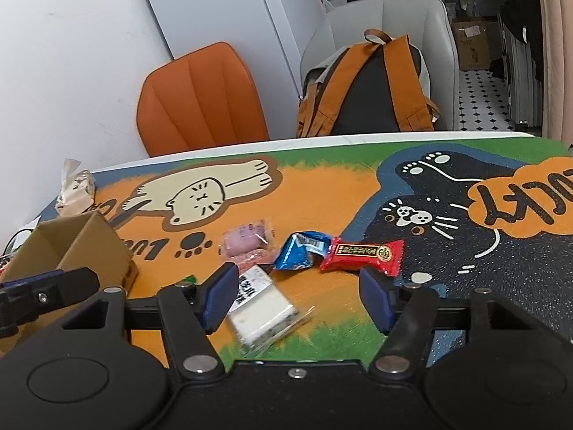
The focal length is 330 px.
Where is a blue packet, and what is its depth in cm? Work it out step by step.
Pixel: (299, 253)
Endpoints: (280, 250), (327, 250)
Size in the image = 327 - 280 = 47 px
Actual size ~ 4.2 cm
Depth = focal length * actual size / size in the image = 330 * 4.2 / 47 = 29.5 cm
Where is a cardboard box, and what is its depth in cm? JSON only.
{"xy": [469, 31], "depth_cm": 214.0}
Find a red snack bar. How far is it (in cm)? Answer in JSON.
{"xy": [384, 257], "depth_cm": 26.5}
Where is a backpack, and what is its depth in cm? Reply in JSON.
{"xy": [367, 88], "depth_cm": 70.4}
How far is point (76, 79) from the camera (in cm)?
87.8
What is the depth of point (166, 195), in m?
0.533
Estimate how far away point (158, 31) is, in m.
1.166
